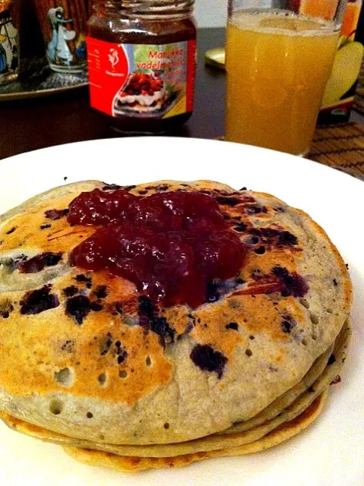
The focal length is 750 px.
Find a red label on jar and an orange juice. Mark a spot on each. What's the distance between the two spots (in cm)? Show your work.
Red label on jar: at (141, 78), depth ≈ 48.9 cm
Orange juice: at (276, 78), depth ≈ 48.6 cm
Difference in the image plane ≈ 8.8 cm
Depth difference = 48.9 - 48.6 = 0.3 cm
Total distance = sqrt(difference in the image plane^2 + depth difference^2) = sqrt(8.8^2 + 0.3^2) = 8.8 cm
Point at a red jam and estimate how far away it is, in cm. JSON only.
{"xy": [157, 242], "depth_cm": 32.8}
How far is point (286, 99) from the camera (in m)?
0.493
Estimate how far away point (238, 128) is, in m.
0.520
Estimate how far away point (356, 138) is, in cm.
53.7
